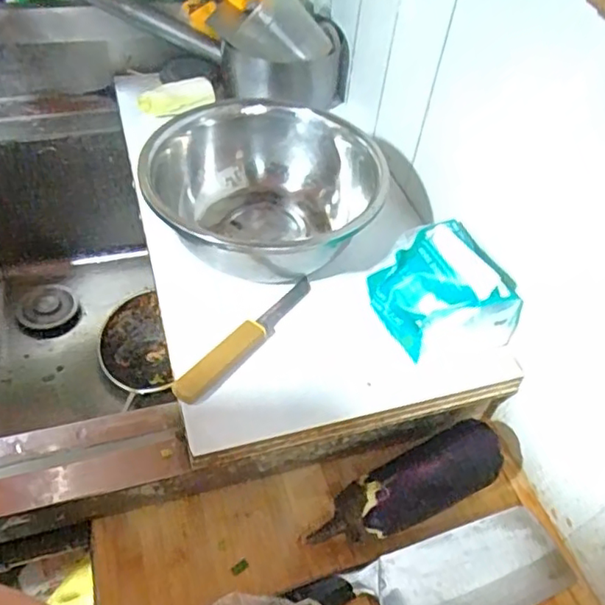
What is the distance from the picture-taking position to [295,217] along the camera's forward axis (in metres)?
0.657

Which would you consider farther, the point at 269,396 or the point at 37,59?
the point at 37,59

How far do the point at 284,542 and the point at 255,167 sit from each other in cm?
38.4

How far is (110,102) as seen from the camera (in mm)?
810

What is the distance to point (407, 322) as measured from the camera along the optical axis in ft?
1.697

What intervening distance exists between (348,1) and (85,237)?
0.511 m

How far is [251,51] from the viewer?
71.4 cm

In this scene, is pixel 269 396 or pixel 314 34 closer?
pixel 269 396

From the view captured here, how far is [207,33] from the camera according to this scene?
80.5 centimetres

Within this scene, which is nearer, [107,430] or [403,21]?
[107,430]

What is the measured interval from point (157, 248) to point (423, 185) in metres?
0.305

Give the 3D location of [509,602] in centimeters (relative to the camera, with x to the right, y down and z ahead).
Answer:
(16.9, 24.4, 47.9)

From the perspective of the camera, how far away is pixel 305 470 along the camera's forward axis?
0.543 m

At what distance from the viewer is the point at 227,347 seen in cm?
51.1

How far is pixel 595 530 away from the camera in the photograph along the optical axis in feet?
1.546

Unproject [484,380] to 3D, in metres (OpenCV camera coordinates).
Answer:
(0.160, 0.068, 0.519)

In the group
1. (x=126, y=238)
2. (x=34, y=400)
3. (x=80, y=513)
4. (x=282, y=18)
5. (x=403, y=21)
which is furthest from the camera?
(x=126, y=238)

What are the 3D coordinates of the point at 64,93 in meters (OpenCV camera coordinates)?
(-0.333, -0.292, 0.826)

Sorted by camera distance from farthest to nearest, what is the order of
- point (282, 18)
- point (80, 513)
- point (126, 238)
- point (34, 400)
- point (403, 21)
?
point (126, 238) > point (34, 400) > point (282, 18) > point (403, 21) > point (80, 513)

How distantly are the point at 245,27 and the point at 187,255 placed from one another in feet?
0.942

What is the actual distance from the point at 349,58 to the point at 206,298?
35.9 cm

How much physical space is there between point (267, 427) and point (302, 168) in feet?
0.969

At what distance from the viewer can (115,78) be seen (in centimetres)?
81.8
